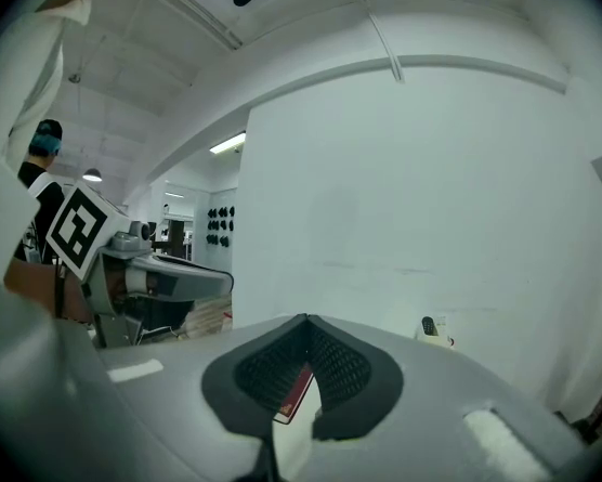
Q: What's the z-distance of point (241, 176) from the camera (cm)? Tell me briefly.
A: Point (241, 176) sits 99.1 cm from the camera.
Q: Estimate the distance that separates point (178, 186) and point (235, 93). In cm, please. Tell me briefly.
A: The Euclidean distance from point (178, 186) to point (235, 93) measures 370.8 cm.
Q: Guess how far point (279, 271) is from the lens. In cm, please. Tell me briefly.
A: The range from the camera to point (279, 271) is 82.6 cm.
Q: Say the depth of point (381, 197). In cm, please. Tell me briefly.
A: Point (381, 197) appears at a camera distance of 60.2 cm.
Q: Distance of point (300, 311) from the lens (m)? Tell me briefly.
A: Point (300, 311) is at a depth of 0.764 m.
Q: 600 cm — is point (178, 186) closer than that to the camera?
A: Yes
